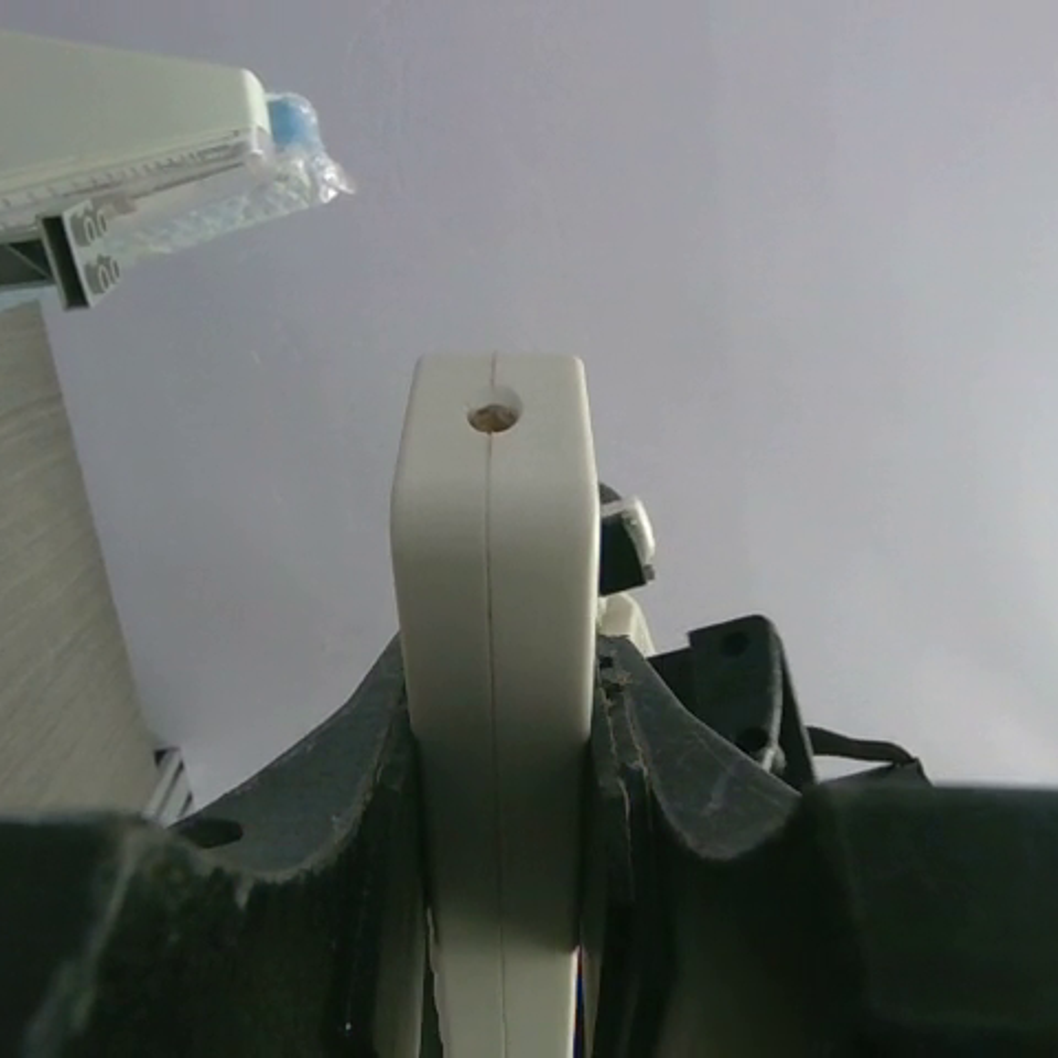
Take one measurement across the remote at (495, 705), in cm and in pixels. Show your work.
Physical span: about 1.9 cm
Endpoints: (408, 705), (591, 705)
Span in pixels = 591 - 408 = 183 px
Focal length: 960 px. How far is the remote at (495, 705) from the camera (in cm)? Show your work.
Distance from the camera = focal length * physical span / span in pixels = 960 * 1.9 / 183 = 10.0 cm
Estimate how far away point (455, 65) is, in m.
0.687
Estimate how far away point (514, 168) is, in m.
0.710
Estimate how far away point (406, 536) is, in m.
0.089
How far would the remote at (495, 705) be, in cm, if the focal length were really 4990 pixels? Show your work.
Distance from the camera = focal length * physical span / span in pixels = 4990 * 1.9 / 183 = 51.8 cm
